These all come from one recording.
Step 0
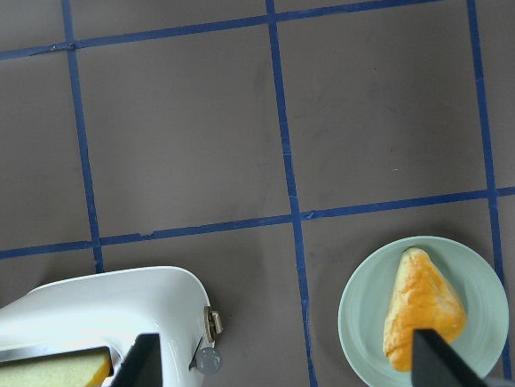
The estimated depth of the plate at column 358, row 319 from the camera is 500 millimeters.
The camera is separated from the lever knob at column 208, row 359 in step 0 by 366 millimeters.
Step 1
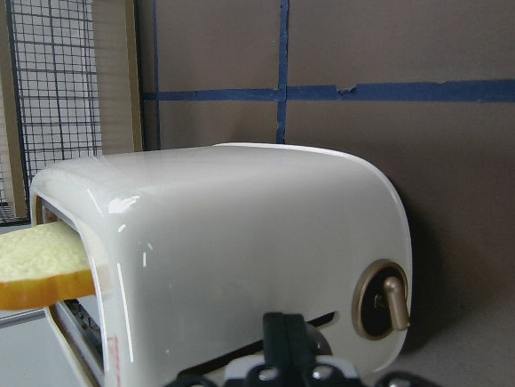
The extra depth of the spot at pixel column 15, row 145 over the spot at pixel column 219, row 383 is 311 millimeters.
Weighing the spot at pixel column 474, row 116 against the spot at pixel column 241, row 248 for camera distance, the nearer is the spot at pixel column 241, row 248.
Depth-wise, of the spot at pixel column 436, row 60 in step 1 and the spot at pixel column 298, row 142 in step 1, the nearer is the spot at pixel column 436, row 60 in step 1.
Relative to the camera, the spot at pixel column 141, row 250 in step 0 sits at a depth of 504 millimeters.
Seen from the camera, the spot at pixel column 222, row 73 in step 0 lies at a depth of 490 millimeters.
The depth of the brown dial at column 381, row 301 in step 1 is 200 millimeters.
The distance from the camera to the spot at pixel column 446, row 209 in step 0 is 499 millimeters.
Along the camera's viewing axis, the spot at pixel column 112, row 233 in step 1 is 155 millimeters out.
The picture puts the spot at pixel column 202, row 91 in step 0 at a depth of 492 millimeters.
